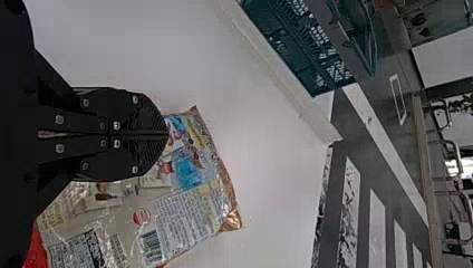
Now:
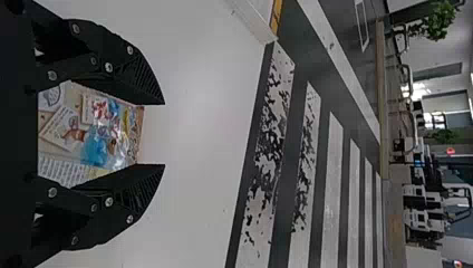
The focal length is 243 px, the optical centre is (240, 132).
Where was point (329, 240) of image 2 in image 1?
out of view
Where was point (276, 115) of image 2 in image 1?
hidden
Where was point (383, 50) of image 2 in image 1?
[422, 123]
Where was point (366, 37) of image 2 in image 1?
[403, 111]
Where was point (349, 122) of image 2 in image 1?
[391, 200]
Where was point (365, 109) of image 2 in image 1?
[407, 186]
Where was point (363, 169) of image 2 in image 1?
[411, 256]
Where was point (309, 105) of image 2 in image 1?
[348, 182]
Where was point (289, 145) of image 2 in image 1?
[328, 227]
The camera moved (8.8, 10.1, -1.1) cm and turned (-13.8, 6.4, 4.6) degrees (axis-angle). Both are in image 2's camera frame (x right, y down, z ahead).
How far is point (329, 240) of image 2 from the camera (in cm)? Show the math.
Same point in image 1: out of view, so can't triangulate
Depth by eye ≈ 286.5 cm
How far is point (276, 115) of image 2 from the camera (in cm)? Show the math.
Same point in image 1: hidden, so can't triangulate
Depth by eye ≈ 216.3 cm
